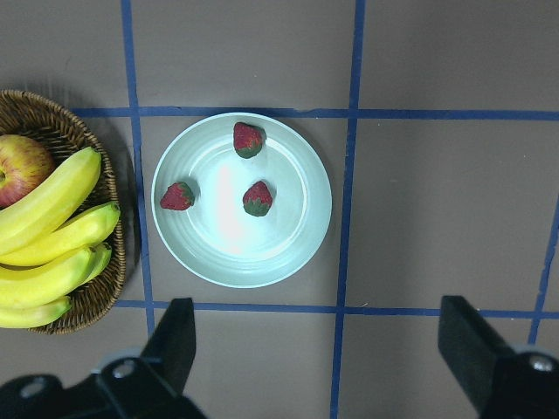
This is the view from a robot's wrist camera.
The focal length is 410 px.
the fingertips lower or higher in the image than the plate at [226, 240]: lower
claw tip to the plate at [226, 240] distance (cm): 32.6
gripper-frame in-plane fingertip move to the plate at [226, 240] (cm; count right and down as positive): (-8.8, 6.4)
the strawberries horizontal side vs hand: left
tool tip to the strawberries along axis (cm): 27.5
